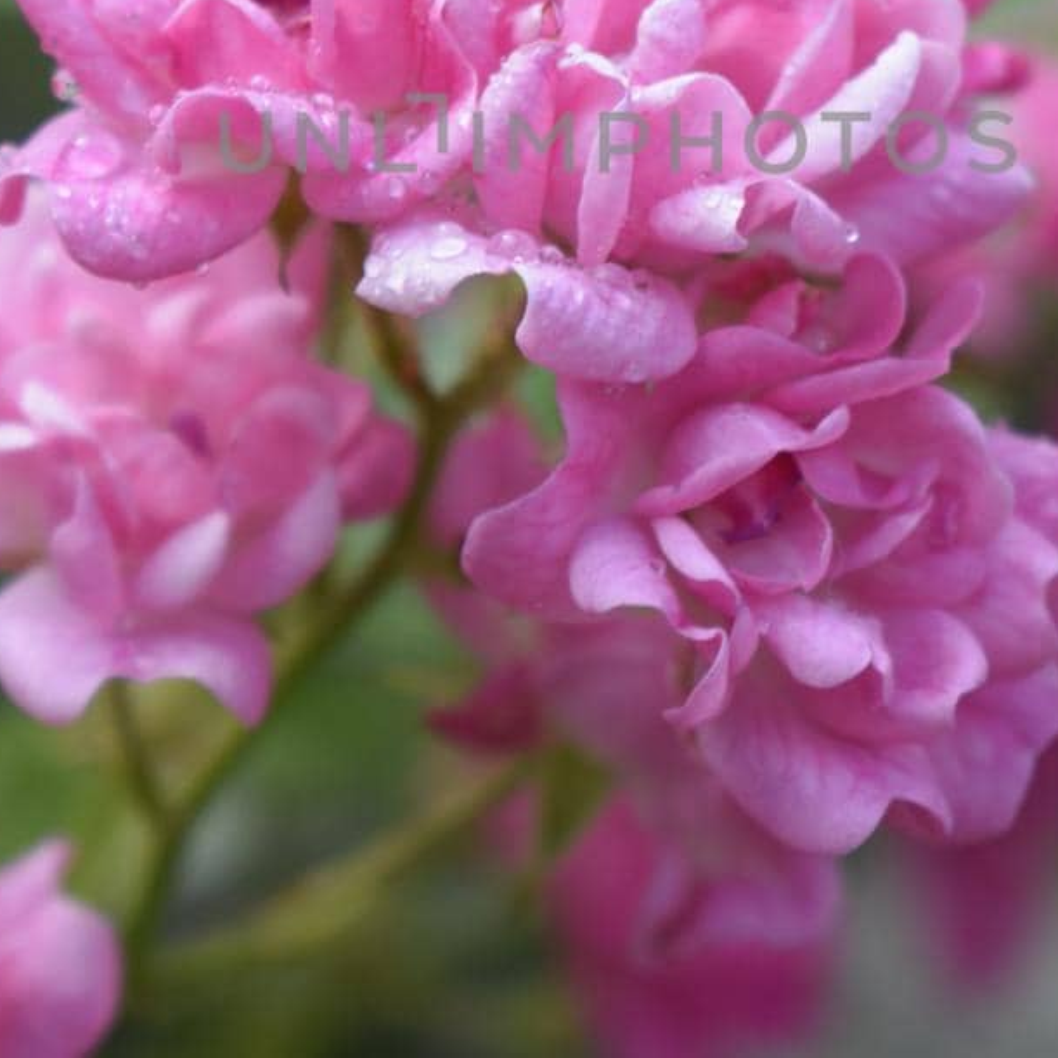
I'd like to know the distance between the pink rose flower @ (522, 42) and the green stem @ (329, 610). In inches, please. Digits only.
1.2
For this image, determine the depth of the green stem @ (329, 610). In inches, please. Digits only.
6.5
